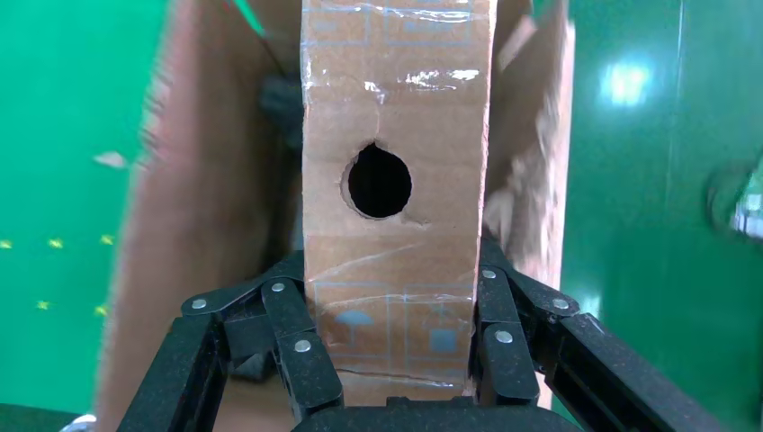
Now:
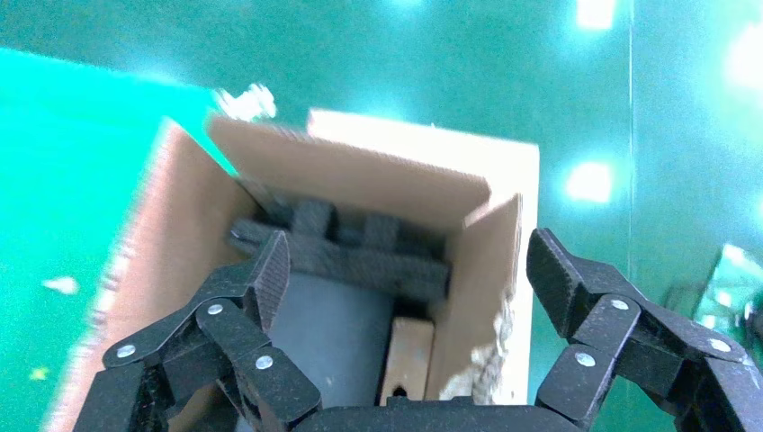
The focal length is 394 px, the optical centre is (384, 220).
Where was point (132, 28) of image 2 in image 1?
out of view
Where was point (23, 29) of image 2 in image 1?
out of view
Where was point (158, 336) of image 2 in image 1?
on the gripper
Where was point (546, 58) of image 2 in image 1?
out of view
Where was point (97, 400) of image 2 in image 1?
on the gripper
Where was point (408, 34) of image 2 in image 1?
out of view
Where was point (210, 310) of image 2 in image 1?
on the gripper
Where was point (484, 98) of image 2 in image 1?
out of view
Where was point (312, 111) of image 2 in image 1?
out of view
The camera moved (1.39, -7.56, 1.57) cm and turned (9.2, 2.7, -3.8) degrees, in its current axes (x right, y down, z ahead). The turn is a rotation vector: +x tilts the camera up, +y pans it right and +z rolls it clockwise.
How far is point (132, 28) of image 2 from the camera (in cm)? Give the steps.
Same point in image 1: out of view, so can't triangulate
Depth ≈ 48.4 cm
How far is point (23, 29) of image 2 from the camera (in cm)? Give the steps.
Same point in image 1: out of view, so can't triangulate
Depth ≈ 47.5 cm
